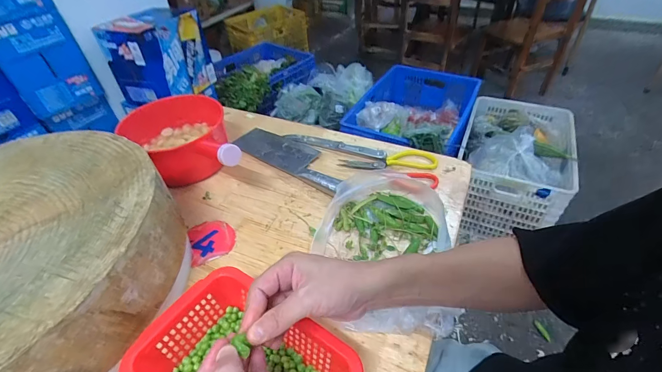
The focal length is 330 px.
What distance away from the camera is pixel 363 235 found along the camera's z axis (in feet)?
1.758

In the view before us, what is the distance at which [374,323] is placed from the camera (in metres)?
0.403

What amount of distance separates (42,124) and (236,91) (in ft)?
2.507

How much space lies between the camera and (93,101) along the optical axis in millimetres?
1227

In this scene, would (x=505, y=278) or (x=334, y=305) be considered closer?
(x=334, y=305)

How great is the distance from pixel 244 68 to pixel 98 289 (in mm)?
1757

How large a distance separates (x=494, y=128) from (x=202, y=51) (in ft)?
4.272

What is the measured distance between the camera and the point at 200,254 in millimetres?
526

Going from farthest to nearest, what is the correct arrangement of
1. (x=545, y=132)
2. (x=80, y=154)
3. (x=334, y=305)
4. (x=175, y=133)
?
1. (x=545, y=132)
2. (x=175, y=133)
3. (x=80, y=154)
4. (x=334, y=305)

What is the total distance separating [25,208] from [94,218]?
11.9 centimetres

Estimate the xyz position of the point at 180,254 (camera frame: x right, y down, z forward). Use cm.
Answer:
(-21.8, 9.9, 46.9)

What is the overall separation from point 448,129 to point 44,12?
1567 millimetres

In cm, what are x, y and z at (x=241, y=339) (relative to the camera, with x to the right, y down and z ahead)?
(-7.9, 13.6, 28.8)

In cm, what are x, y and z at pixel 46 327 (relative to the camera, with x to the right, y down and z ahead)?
(-26.0, 13.0, 29.8)

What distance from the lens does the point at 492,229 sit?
52.79 inches

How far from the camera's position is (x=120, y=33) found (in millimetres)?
1087

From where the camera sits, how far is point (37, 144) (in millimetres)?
523

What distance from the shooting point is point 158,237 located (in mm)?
413

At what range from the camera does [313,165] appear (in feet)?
2.205

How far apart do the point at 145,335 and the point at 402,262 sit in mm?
296

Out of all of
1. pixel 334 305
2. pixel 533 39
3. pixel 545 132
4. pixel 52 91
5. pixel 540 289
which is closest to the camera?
pixel 334 305

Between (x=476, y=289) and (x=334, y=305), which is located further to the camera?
(x=476, y=289)

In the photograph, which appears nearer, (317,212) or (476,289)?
(476,289)
